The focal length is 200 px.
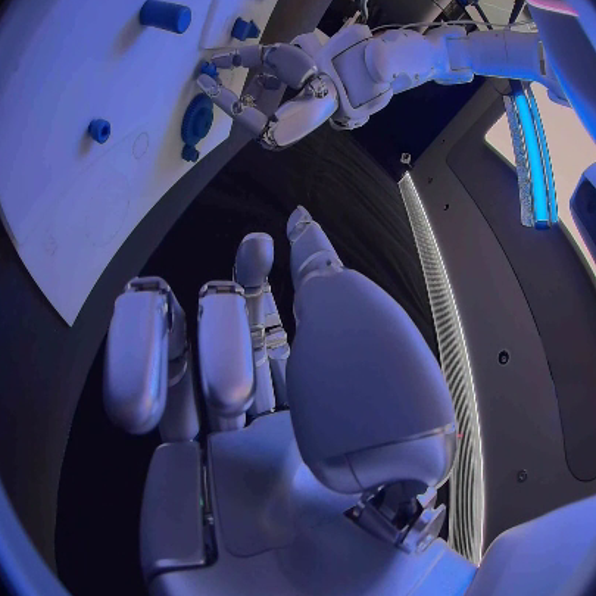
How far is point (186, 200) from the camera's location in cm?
35.1

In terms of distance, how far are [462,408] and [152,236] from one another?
6.173 ft

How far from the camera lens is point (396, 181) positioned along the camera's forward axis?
8.913 ft

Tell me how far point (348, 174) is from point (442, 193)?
4.380 feet

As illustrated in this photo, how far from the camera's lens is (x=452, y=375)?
1282 mm

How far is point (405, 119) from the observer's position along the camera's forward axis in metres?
2.146

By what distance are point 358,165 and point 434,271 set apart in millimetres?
1245

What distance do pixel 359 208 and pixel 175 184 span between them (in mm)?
1485

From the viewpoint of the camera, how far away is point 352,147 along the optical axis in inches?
82.49

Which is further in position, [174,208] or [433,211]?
[433,211]

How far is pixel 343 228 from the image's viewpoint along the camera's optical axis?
1.240 meters

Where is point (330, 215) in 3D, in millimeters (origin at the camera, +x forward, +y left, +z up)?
(1206, -204, 420)

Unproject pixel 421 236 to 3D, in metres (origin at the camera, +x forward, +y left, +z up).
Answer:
(2.064, -1.493, 0.597)

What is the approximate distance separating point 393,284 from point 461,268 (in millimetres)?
859

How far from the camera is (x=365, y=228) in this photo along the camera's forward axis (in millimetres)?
1434

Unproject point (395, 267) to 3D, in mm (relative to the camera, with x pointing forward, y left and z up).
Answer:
(1501, -799, 202)

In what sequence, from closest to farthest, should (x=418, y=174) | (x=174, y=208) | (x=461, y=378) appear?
1. (x=174, y=208)
2. (x=461, y=378)
3. (x=418, y=174)

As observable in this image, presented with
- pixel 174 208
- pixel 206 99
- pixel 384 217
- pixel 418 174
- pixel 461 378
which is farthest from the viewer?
pixel 418 174

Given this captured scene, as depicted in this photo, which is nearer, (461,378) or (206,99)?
(206,99)

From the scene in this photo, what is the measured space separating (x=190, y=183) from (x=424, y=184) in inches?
114.86

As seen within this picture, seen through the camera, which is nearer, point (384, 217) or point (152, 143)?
point (152, 143)

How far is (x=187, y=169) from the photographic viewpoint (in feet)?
0.884

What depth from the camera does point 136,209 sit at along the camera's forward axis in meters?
0.191
